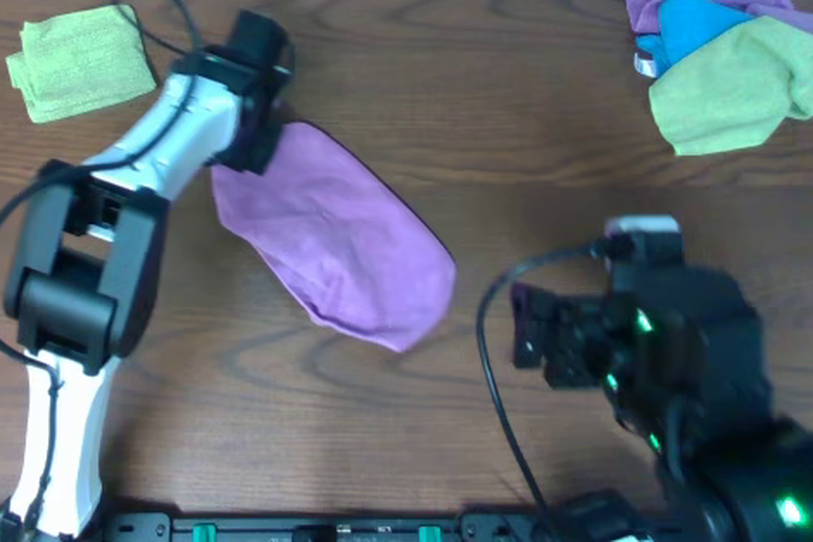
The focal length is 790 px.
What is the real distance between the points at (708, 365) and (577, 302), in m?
0.141
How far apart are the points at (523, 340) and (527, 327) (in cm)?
1.2
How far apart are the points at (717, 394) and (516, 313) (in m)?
0.208
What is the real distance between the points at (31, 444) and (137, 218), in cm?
22.7
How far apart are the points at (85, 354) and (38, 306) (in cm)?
4.7
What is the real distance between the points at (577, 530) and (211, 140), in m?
0.459
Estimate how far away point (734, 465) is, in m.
0.422
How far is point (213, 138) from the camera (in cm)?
66.5
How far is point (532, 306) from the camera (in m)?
0.575
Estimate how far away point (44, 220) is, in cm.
53.7
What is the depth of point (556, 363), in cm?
57.2
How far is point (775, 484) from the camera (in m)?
0.410
